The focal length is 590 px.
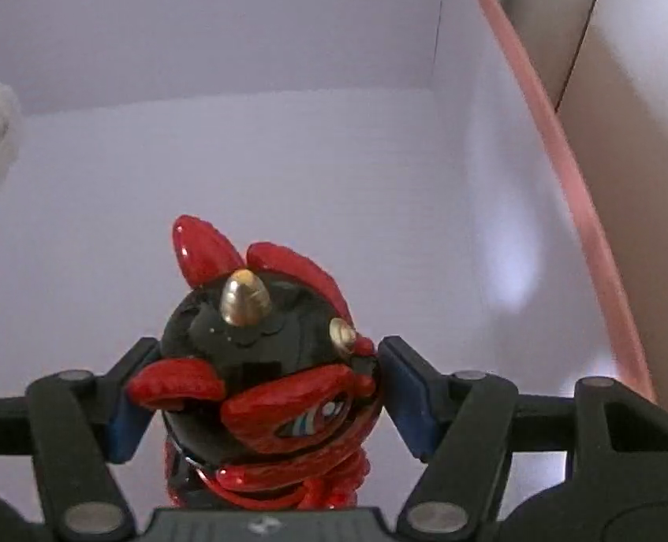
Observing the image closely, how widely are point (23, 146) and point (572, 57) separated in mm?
347

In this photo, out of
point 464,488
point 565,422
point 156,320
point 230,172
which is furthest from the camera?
point 230,172

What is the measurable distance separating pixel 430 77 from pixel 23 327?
11.31 inches

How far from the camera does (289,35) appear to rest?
1.085ft

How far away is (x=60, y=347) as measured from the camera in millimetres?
270

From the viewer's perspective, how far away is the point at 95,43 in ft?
1.033

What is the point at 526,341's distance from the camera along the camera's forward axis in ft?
0.842

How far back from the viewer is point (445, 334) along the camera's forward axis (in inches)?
10.97

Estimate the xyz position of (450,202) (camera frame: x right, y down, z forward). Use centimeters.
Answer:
(6.5, -3.7, 31.7)

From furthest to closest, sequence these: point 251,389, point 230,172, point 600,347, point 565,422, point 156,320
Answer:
1. point 230,172
2. point 156,320
3. point 600,347
4. point 251,389
5. point 565,422

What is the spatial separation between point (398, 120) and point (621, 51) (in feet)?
0.466

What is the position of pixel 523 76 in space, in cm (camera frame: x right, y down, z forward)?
(8.2, -8.1, 23.1)

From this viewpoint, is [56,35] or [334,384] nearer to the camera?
[334,384]

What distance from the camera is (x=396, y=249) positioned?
11.88 inches

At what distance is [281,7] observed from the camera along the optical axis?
1.027 ft

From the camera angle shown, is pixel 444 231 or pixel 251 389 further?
pixel 444 231

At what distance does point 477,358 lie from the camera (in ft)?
0.893

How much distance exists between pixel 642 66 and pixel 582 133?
0.242 feet

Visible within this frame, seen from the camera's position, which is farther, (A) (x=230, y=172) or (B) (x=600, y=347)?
(A) (x=230, y=172)

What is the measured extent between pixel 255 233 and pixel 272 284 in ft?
0.597

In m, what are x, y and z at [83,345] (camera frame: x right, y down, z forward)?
(-0.123, 0.039, 0.271)

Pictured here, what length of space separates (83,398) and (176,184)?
246 millimetres

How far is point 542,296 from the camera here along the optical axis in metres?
0.238
